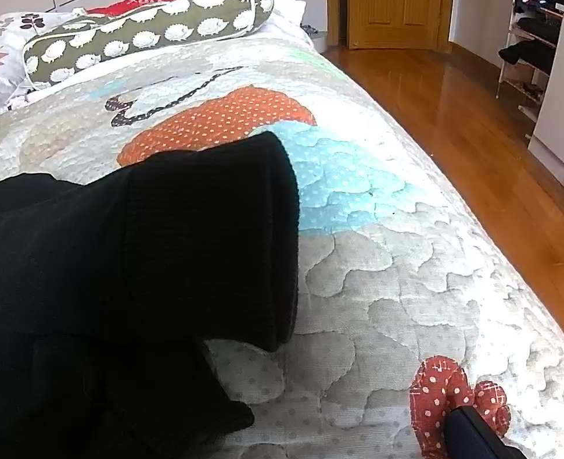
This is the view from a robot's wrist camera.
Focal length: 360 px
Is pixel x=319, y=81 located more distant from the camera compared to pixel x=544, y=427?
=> yes
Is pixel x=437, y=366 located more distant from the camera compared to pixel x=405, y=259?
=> no
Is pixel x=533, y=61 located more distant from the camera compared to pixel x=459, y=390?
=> yes
